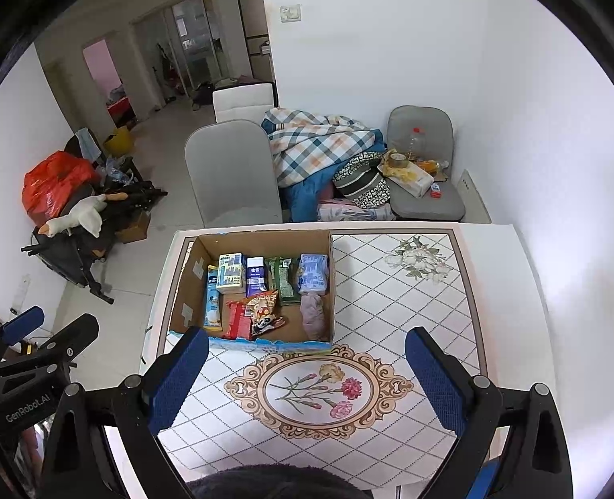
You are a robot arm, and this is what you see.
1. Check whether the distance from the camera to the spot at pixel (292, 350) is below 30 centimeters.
no
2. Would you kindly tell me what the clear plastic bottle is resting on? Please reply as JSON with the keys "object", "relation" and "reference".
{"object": "clear plastic bottle", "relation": "on", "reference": "grey chair"}
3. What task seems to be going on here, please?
Packing or unpacking a box
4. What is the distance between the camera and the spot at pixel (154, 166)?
Around 222 centimeters.
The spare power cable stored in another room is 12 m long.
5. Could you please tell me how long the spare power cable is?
12 m
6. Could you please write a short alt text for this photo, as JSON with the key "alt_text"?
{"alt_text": "Overhead view of two black robot arms at a table with a floral, diamond-patterned cover and an open cardboard box of packaged items."}
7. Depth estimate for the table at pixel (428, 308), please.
I'd estimate 52 centimeters.
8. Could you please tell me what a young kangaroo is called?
A young kangaroo is called a joey.
